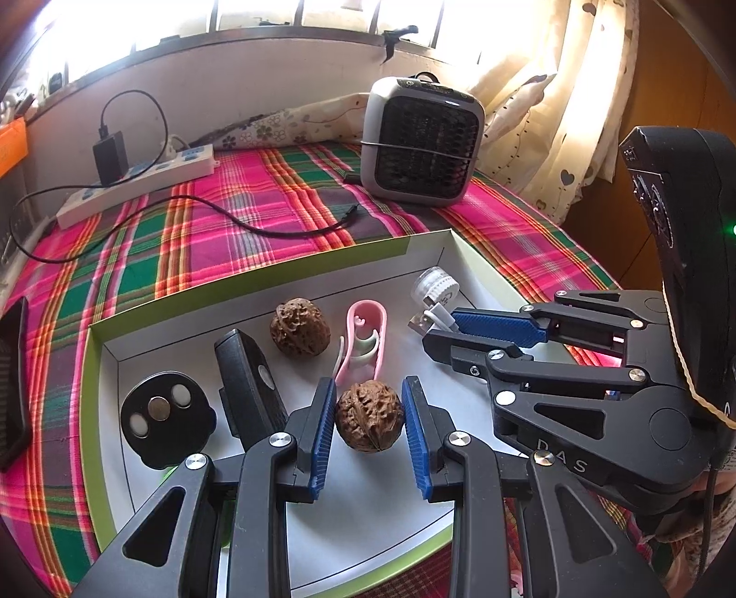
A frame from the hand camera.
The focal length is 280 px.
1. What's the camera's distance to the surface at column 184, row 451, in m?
~0.091 m
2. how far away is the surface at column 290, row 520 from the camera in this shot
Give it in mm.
~93 mm
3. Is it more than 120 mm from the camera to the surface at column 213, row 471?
no
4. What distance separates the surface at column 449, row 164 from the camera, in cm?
~24.5 cm
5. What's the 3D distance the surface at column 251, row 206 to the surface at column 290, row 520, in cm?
~25.6 cm
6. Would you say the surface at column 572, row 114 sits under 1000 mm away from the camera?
yes
